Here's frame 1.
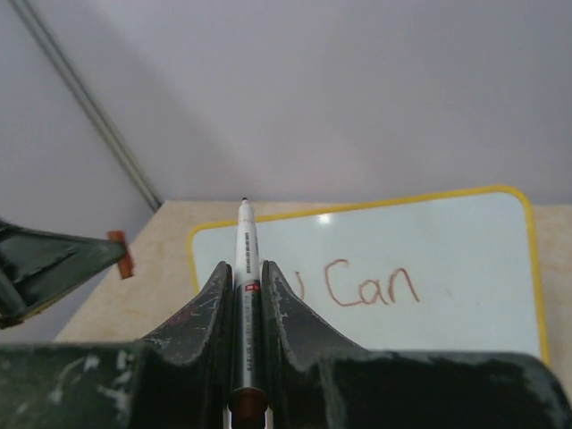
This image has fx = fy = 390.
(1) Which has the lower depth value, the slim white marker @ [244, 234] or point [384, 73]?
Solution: The slim white marker @ [244, 234] is closer to the camera.
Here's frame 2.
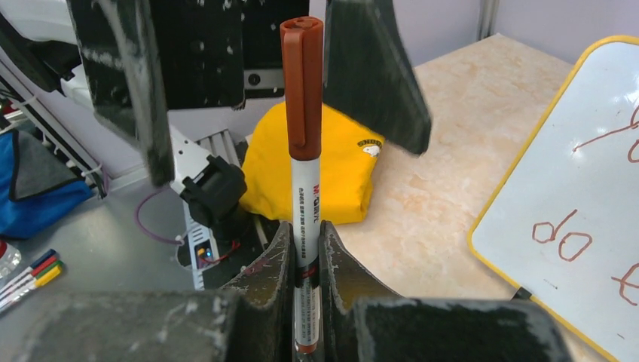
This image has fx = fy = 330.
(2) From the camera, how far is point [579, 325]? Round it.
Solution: Its depth is about 34 centimeters.
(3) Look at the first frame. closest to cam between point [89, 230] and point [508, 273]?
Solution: Point [508, 273], I think.
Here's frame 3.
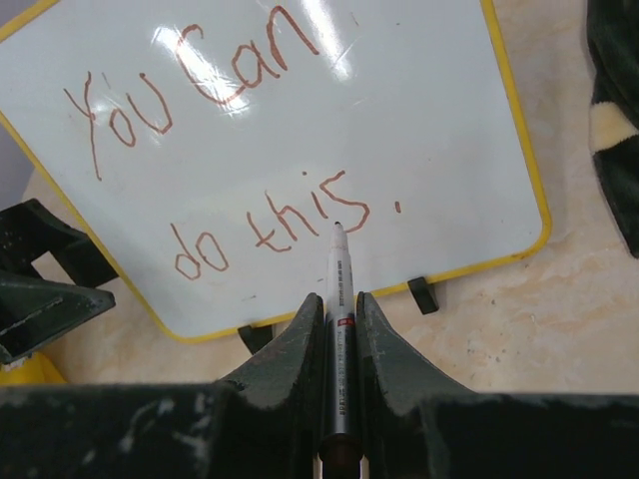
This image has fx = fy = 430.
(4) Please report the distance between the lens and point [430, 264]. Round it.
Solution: Roughly 31 centimeters.
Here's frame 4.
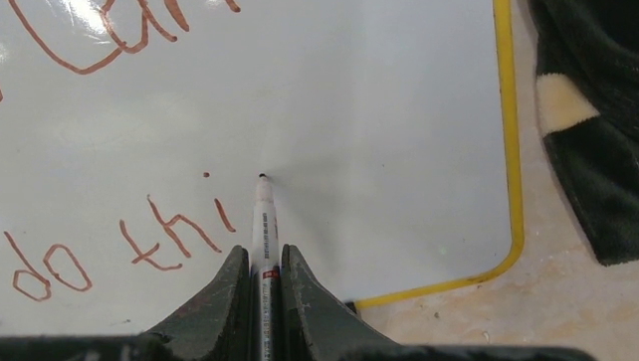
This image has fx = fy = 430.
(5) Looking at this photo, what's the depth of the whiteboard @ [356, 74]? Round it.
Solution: Roughly 19 centimeters from the viewpoint.
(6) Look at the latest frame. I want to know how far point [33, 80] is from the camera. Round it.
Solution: Roughly 18 centimeters.
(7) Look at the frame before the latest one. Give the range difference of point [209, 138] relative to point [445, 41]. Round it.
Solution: Point [209, 138] is farther by 7 centimeters.
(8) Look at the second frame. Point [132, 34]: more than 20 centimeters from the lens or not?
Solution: no
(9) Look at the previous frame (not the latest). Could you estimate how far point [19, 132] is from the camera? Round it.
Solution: Depth: 35 centimeters.
